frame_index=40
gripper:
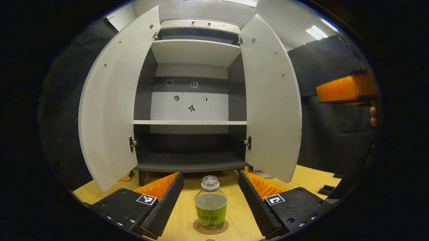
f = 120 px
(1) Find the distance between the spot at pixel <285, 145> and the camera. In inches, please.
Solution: ~10.1 inches
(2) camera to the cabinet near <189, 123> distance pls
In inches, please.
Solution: ~15.8 inches
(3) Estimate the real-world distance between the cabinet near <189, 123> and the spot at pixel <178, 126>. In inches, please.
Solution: ~10.4 inches
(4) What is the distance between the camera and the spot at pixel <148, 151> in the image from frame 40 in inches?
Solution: ~20.1 inches
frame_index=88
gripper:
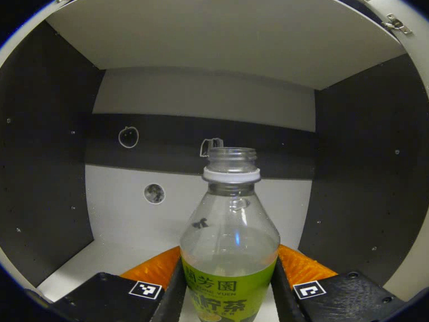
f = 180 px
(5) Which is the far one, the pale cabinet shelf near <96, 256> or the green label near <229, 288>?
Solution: The pale cabinet shelf
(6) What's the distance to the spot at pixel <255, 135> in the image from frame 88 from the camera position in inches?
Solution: ~12.8 inches
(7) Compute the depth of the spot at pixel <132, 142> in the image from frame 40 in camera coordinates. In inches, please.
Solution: ~12.2 inches
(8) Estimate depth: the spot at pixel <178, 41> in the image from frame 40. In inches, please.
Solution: ~15.9 inches
